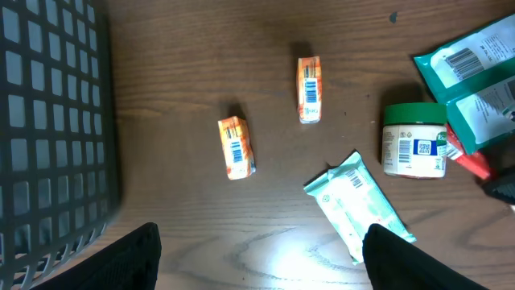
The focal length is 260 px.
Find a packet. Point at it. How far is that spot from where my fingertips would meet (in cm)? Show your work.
Where the fingertips would meet: at (256, 237), depth ≈ 9.5 cm
Packet: at (352, 202), depth ≈ 33.3 cm
Forward = object depth - fingertip depth = 33.3 - 9.5 = 23.8 cm
Right of the fingertips ≈ 12.0 cm
Down from the fingertips ≈ 3.9 cm
Total distance = √(forward² + right² + down²) = √(23.8² + 12.0² + 3.9²) = 26.9 cm
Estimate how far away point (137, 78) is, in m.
0.38
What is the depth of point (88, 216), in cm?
29.8
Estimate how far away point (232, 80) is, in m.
0.37
